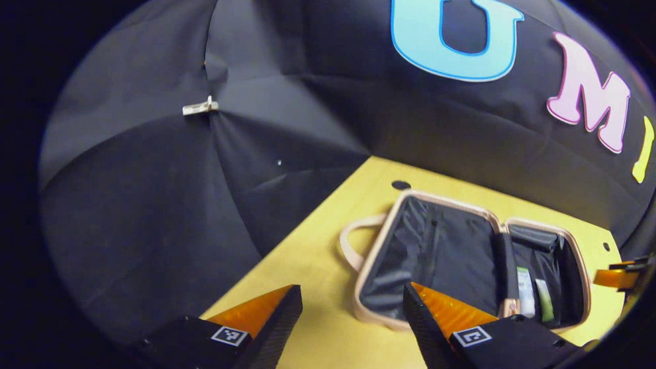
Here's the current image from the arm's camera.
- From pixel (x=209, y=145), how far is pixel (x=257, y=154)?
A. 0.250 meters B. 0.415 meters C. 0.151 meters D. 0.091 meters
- C
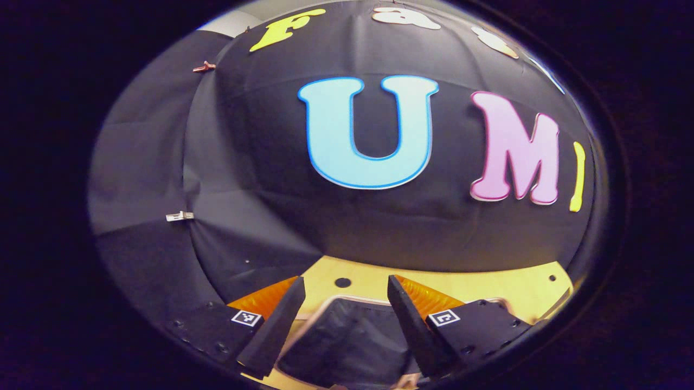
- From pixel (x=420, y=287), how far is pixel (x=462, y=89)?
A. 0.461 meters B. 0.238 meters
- A
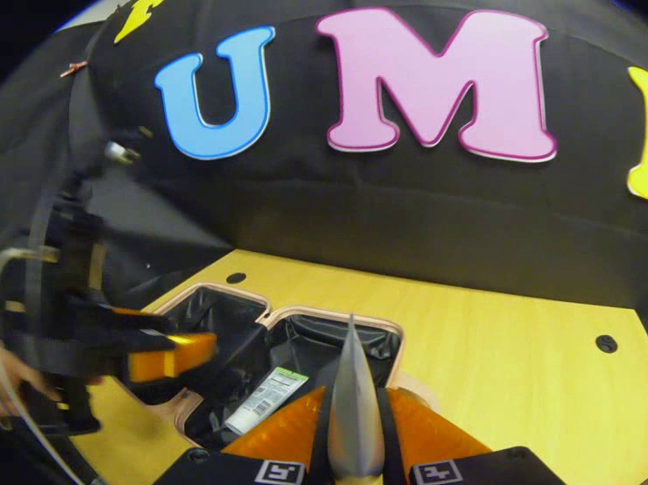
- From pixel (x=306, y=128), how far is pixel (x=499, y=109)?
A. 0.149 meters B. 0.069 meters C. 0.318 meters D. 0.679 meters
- C
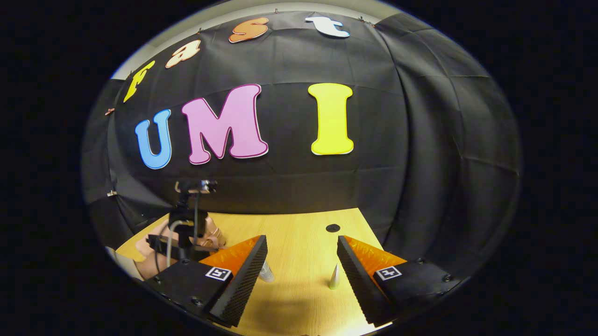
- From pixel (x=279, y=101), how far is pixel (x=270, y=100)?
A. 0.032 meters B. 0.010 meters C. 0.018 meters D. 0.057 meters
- A
